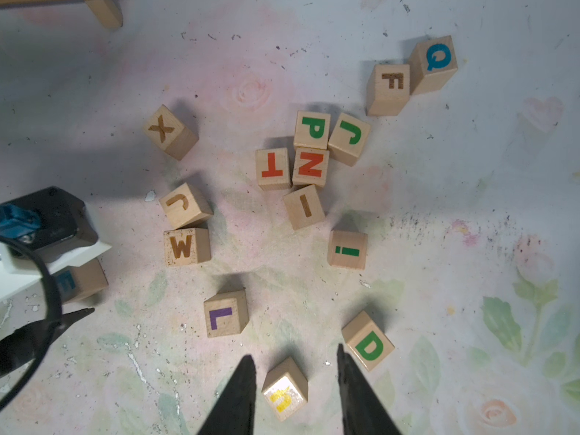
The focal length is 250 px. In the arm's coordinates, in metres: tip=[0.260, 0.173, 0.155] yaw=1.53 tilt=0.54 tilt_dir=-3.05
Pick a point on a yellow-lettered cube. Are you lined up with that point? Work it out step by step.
Yellow-lettered cube: at (284, 389)
Going straight down, the gripper lands at: (303, 289)
Gap right in the image ≈ -0.014 m
Gap up in the image ≈ -0.074 m
Image right, in the arm's axes = (cos(yaw), sin(yaw)) = (cos(1.53), sin(1.53)) = (0.041, 0.999)
Image up, in the arm's axes = (-sin(yaw), cos(yaw)) = (-0.999, 0.041)
Move = gap right · image right + gap up · image up = -0.014 · (0.041, 0.999) + (-0.074) · (-0.999, 0.041) = (0.073, -0.017) m
Target = tip + move = (0.260, 0.173) + (0.073, -0.017) = (0.333, 0.156) m
Distance to move = √(0.073² + (-0.017)²) = 0.075 m
Lined up (within 0.02 m)? 0.075 ≥ 0.02, so no
